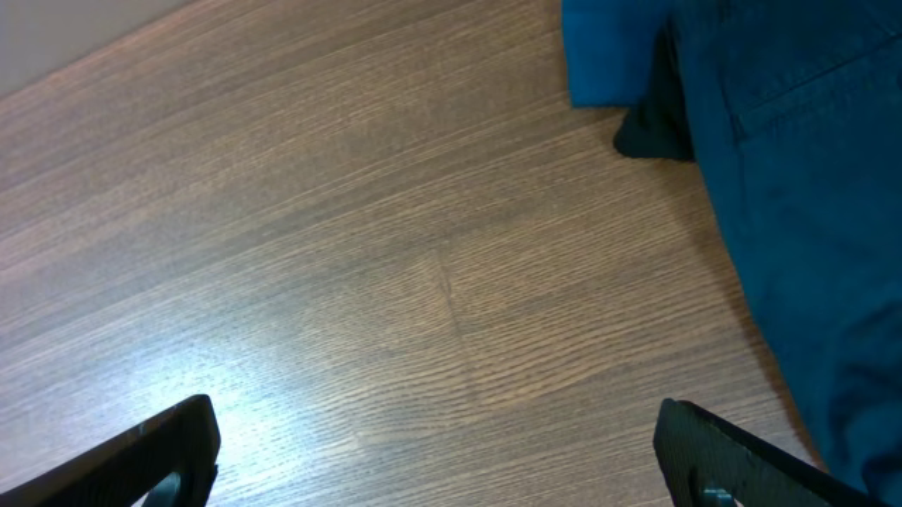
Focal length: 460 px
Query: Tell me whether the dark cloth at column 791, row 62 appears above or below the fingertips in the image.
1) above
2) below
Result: 1)
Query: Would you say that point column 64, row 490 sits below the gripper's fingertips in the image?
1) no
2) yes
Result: 2)
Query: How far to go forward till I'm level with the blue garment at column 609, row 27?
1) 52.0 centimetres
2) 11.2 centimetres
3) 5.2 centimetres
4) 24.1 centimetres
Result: 4)
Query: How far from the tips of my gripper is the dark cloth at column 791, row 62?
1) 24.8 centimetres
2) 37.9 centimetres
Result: 1)
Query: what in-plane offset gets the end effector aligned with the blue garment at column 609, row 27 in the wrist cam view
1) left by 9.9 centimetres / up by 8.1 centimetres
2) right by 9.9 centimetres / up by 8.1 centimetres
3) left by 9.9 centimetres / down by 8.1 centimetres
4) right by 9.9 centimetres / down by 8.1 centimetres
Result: 2)
